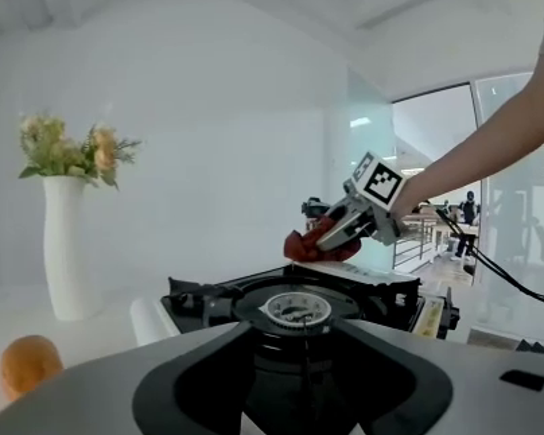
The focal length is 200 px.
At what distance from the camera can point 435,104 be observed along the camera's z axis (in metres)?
1.509

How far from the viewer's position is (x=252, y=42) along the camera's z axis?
1.092m

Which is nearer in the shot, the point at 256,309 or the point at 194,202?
the point at 256,309

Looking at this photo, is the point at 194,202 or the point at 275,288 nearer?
the point at 275,288

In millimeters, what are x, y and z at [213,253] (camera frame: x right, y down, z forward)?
(-308, 190, 1047)

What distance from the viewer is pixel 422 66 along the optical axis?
1.427 m

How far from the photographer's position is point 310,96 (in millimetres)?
1317

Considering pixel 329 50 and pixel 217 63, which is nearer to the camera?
pixel 217 63

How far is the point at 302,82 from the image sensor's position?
128.1cm

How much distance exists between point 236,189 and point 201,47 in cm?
85.3

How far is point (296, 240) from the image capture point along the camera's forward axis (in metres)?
0.362

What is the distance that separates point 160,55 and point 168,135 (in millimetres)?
458

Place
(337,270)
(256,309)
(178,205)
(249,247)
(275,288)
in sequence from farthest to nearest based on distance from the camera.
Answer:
(249,247) > (178,205) > (337,270) > (275,288) > (256,309)

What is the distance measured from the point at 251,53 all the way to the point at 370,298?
146.9 centimetres

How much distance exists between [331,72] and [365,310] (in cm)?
184.5

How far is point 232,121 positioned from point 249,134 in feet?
0.391

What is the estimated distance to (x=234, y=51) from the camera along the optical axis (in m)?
1.043

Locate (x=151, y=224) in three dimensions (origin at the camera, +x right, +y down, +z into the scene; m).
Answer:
(-0.563, 0.030, 0.890)

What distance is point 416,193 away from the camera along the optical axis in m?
0.297

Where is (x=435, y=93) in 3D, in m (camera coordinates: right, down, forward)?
(1.591, -1.253, 1.465)

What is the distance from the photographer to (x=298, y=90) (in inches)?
49.92

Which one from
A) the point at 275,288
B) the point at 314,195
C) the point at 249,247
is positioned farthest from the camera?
the point at 314,195

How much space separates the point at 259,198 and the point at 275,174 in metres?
0.184
